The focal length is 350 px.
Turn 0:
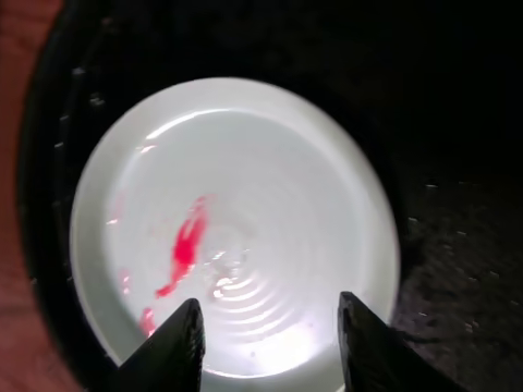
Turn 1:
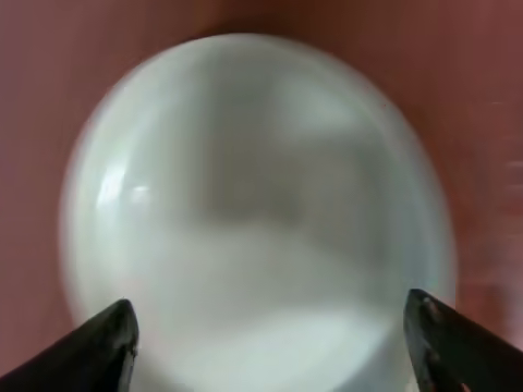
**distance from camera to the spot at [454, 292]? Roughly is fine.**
Close to 134 mm.

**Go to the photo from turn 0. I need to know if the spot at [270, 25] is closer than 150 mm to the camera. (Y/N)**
N

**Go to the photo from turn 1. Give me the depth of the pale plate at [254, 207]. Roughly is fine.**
Approximately 168 mm.

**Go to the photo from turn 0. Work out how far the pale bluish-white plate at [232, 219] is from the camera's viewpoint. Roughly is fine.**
That's 204 mm.

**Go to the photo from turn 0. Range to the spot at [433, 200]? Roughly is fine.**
Depth: 175 mm.

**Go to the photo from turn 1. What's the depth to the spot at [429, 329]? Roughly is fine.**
It's 82 mm away.

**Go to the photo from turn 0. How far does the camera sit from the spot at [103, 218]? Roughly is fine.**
I'd estimate 225 mm.

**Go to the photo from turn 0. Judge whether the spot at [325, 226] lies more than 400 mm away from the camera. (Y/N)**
N

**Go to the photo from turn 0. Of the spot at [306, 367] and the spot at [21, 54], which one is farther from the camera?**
The spot at [21, 54] lies farther out.

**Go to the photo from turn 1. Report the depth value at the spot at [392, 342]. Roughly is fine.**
The camera is 142 mm from the spot at [392, 342].

